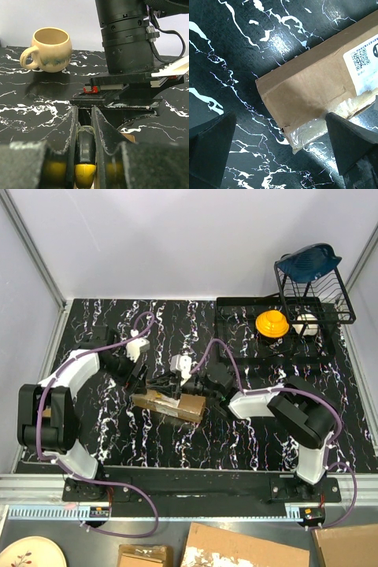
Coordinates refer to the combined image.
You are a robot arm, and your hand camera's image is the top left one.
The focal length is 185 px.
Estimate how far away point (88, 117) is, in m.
0.211
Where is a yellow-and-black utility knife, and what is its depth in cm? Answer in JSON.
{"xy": [86, 152], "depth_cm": 9.6}
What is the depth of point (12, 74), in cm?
45.3
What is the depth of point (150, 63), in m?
0.206
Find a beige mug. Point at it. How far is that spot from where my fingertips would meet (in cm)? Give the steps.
Where the fingertips would meet: at (85, 110), depth ≈ 14.9 cm
Beige mug: at (48, 48), depth ≈ 40.6 cm
Ahead = object depth − fingertip depth = 40.6 − 14.9 = 25.7 cm
Right of the fingertips ≈ -8.3 cm
Down from the fingertips ≈ -10.2 cm
Straight-line distance = √(ahead² + right² + down²) = √(25.7² + (-8.3)² + (-10.2)²) = 28.9 cm
